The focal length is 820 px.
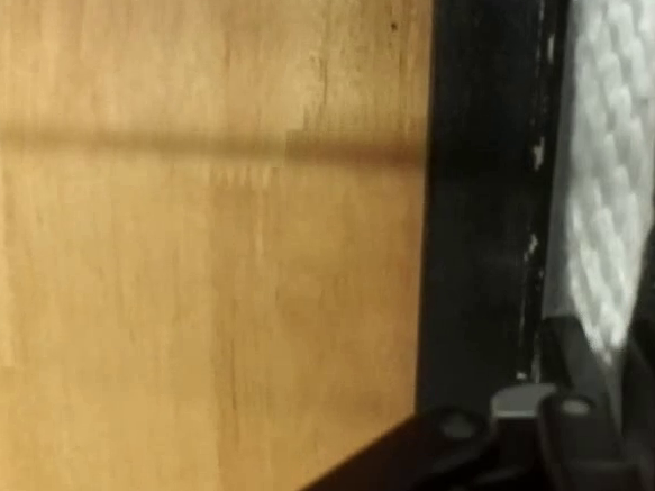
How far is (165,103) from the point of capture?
0.235 m

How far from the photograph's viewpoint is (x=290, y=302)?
24.4cm

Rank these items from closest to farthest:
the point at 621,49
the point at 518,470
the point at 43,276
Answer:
the point at 518,470 → the point at 621,49 → the point at 43,276

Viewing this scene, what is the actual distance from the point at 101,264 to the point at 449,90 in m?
0.120

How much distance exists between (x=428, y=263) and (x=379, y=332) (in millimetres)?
62

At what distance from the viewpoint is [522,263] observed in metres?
0.179

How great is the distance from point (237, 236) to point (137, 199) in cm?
2.9

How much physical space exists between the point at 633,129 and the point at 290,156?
0.352 ft

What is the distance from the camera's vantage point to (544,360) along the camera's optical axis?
15.2 cm

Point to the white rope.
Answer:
(620, 82)

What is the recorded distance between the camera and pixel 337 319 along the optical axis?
0.244 metres

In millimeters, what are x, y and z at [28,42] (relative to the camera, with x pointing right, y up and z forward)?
(-77, 53, 234)

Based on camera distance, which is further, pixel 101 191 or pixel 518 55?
pixel 101 191

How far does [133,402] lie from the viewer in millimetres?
256

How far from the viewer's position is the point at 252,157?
9.28 inches

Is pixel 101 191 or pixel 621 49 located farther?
pixel 101 191

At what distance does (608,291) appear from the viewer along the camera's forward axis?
154mm

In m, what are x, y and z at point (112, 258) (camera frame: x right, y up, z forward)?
(-0.060, -0.004, 0.246)
